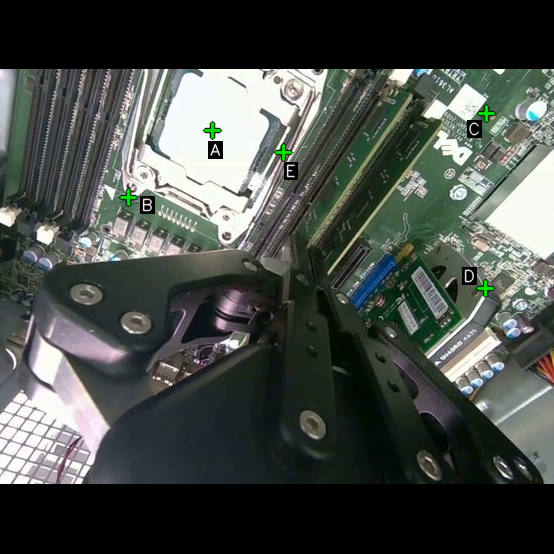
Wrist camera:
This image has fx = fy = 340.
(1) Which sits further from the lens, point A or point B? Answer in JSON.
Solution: {"result": "point B"}
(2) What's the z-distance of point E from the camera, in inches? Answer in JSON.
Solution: {"result_in": 7}
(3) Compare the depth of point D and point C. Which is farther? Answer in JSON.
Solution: {"result": "point C"}
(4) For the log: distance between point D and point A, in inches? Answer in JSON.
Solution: {"result_in": 5}
